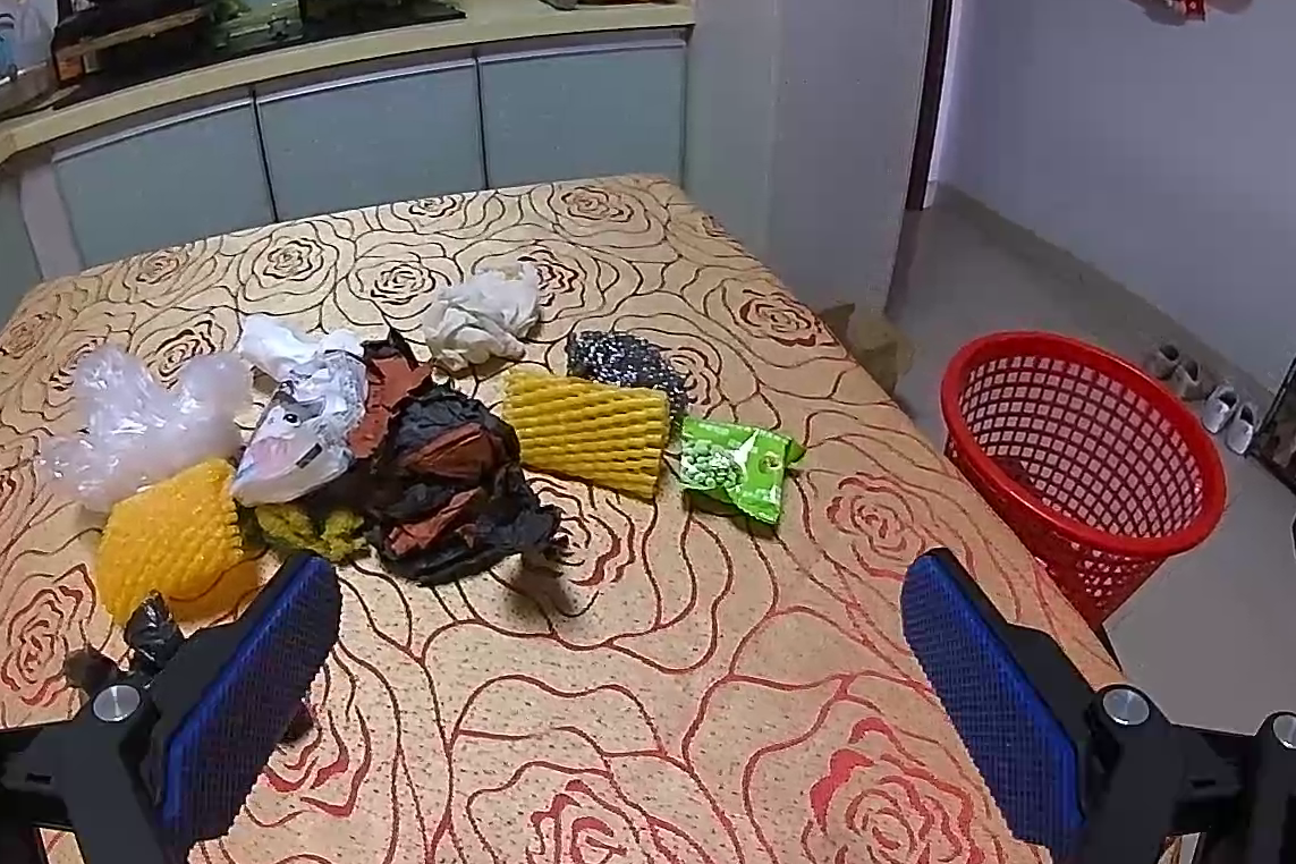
[INFO] the steel scourer depth: 13.1in.
[INFO] proximity winner the green snack packet vs the rose-patterned cloth: The rose-patterned cloth.
[INFO] point-to-point distance the rose-patterned cloth located at (617,836)–the green snack packet located at (736,464): 6.6in.
[INFO] grip width for the green snack packet: 1.9in.
[INFO] depth to the white tissue wad: 15.2in.
